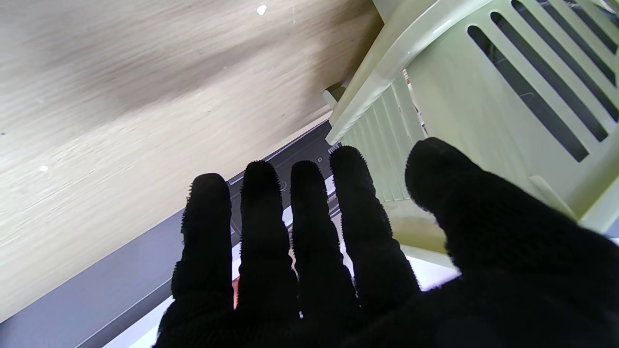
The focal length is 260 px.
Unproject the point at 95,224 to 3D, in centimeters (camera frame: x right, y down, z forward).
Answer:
(-23.6, 5.7, 28.5)

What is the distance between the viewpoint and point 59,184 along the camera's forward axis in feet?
0.583

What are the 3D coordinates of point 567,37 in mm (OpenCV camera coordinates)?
(158, -83, 160)

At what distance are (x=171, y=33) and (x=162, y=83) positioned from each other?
0.038m

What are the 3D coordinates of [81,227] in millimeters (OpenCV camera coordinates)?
(-240, 58, 273)

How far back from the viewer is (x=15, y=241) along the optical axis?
208 millimetres

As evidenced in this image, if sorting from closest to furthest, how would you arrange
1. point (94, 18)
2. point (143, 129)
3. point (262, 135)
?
1. point (94, 18)
2. point (143, 129)
3. point (262, 135)

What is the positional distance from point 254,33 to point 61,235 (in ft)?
0.895

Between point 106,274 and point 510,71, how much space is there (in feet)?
2.299

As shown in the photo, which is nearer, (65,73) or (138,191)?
(65,73)

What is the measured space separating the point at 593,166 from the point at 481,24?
101 millimetres

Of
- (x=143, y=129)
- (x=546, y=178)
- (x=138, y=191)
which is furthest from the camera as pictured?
(x=138, y=191)

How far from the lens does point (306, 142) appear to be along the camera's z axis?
0.566 metres

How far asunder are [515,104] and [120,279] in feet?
2.259

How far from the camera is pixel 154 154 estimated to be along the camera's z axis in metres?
0.226

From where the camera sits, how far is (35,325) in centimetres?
49.0

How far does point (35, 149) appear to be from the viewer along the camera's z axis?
136mm

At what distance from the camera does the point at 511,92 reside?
150 millimetres

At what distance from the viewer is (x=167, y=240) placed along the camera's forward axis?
567 millimetres

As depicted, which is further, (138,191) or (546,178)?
(138,191)

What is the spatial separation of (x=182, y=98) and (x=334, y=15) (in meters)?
0.133

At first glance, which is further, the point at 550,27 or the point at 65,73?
the point at 550,27

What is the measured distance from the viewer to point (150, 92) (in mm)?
154
